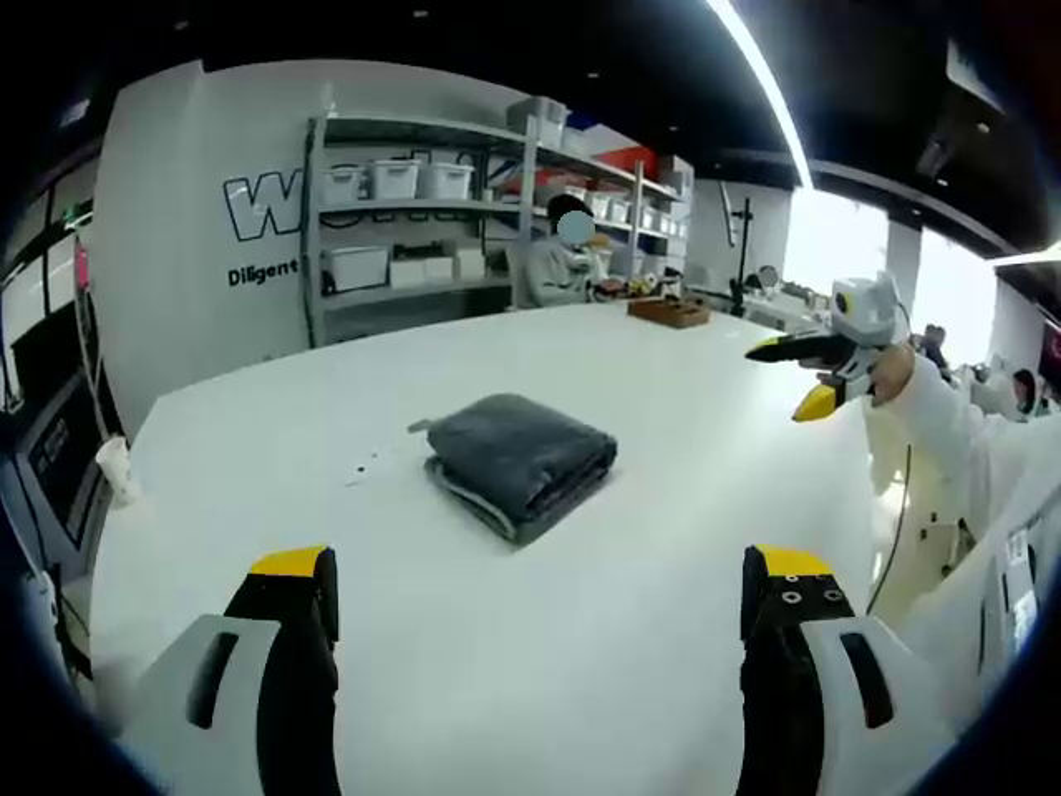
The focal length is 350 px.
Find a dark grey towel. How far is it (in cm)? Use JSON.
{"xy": [518, 460], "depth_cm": 36.2}
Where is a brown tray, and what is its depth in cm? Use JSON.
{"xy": [683, 314], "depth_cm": 126.0}
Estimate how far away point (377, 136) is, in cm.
173.3
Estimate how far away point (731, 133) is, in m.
3.106
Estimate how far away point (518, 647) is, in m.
0.226
